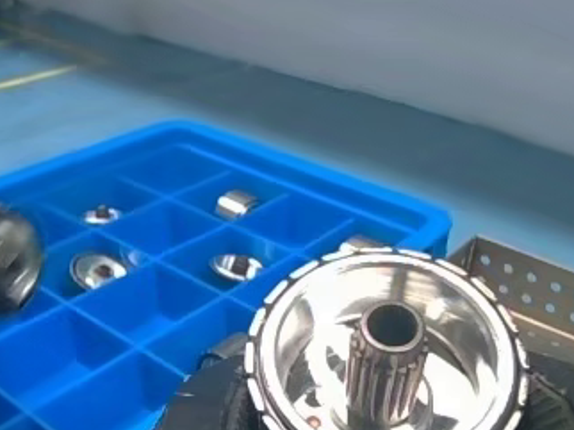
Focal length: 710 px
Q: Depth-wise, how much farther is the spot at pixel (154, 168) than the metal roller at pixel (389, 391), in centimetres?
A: Roughly 42 centimeters.
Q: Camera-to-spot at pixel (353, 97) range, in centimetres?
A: Roughly 78 centimeters.
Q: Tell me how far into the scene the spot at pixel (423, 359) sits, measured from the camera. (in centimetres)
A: Roughly 8 centimeters.
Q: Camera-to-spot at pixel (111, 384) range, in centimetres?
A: Roughly 30 centimeters.
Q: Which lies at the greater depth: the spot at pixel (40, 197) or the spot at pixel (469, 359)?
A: The spot at pixel (40, 197).
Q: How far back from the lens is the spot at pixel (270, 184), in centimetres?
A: Roughly 46 centimeters.
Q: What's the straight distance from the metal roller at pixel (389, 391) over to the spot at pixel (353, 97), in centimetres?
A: Roughly 72 centimeters.
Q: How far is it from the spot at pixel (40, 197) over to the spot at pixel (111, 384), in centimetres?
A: Roughly 17 centimeters.
